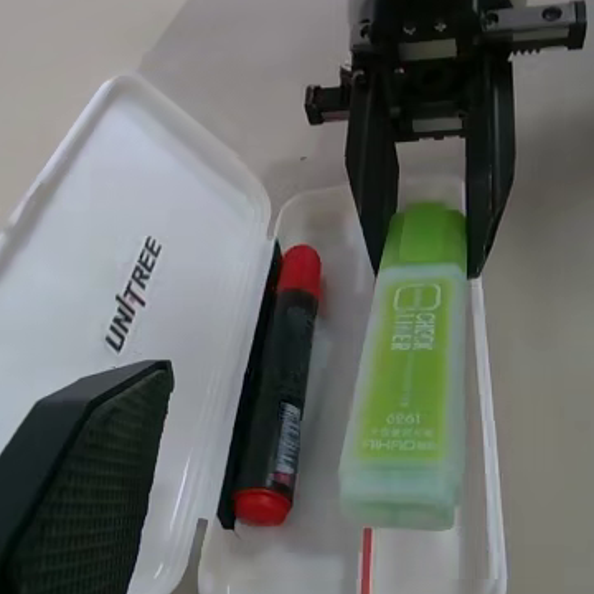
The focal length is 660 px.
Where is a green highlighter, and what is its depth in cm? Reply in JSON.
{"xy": [406, 372], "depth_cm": 17.1}
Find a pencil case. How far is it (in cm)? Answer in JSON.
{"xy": [155, 276], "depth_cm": 22.5}
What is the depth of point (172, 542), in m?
0.187
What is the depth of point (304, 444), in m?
0.232
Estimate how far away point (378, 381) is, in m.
0.171
